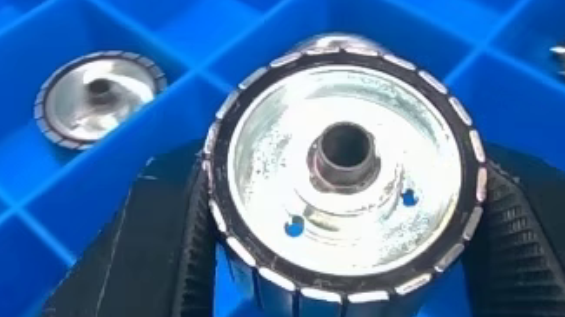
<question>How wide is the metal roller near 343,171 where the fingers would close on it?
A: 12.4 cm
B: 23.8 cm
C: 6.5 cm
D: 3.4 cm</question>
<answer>D</answer>
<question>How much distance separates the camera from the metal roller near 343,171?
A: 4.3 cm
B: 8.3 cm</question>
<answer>B</answer>
